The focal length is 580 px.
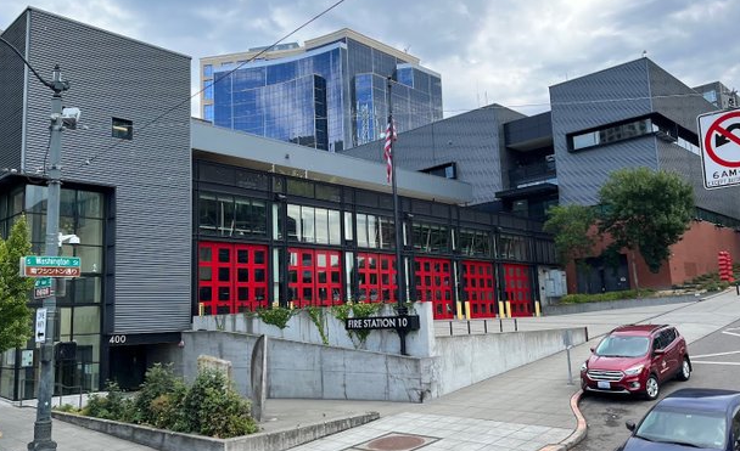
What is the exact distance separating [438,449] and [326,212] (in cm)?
2311

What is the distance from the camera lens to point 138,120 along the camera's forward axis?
1039 inches

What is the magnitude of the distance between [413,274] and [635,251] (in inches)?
829

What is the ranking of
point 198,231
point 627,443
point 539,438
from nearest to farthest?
point 627,443, point 539,438, point 198,231

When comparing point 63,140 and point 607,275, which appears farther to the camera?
point 607,275

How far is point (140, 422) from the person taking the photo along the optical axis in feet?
48.0

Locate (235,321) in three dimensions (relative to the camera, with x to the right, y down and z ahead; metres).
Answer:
(-5.66, 4.04, 24.20)

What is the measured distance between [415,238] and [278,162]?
10.4m

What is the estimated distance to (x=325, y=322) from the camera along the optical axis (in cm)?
1993

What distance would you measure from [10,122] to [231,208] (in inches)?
402

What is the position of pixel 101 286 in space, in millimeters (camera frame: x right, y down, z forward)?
(-11649, 2643, 24944)

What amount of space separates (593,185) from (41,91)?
4226 centimetres

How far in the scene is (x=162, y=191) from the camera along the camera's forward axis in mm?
26703

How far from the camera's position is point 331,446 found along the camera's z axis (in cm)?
1242

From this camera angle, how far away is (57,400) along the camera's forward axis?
73.9 feet

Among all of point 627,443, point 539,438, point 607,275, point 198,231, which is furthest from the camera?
point 607,275

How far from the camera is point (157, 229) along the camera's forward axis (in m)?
26.2

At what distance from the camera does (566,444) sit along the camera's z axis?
1110cm

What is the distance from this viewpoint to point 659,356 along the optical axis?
15.0m

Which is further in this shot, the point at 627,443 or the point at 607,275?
the point at 607,275

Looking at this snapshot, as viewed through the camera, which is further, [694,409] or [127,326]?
[127,326]

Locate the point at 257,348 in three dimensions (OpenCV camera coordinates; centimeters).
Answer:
(-314, 343, 1608)

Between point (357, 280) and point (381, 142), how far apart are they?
109 feet
